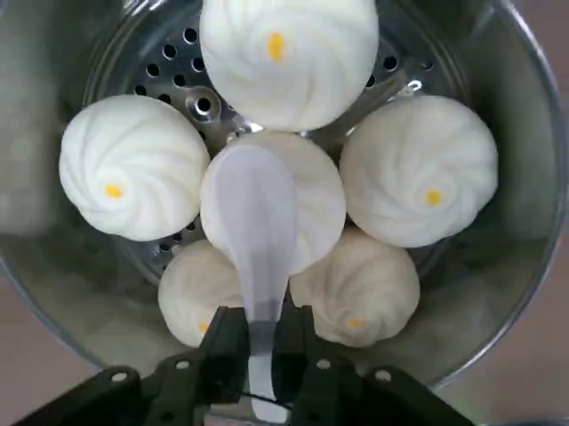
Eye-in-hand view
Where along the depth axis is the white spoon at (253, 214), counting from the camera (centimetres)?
14.2
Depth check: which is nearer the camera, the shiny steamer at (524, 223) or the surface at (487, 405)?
shiny steamer at (524, 223)
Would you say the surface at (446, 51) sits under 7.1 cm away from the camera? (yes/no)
no
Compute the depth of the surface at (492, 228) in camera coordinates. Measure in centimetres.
18.0
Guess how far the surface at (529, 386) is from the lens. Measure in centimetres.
32.8
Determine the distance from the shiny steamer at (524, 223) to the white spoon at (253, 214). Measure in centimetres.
11.9
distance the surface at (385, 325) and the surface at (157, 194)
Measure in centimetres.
14.5
